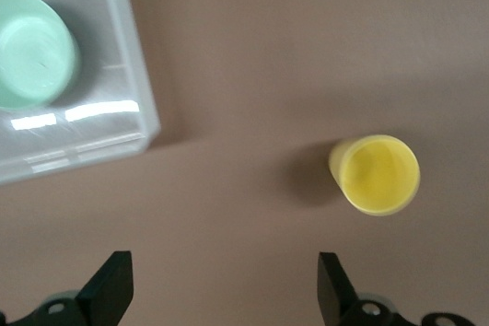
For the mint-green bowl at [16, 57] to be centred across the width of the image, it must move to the right.
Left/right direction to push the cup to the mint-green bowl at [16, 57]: left.
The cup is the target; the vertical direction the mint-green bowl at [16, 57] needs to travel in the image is down.
